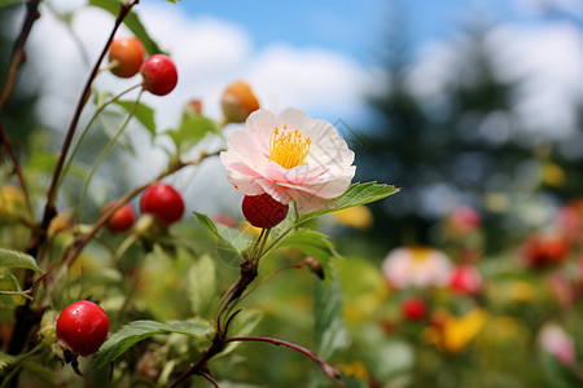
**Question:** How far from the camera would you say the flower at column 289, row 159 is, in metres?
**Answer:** 0.288 m.

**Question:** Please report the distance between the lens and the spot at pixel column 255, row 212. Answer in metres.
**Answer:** 0.272 m.

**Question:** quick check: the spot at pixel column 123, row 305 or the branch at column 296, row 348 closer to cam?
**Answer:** The branch at column 296, row 348.

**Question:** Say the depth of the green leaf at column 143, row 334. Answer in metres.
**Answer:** 0.269 m.

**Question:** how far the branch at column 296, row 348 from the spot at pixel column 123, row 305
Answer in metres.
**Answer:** 0.097 m.

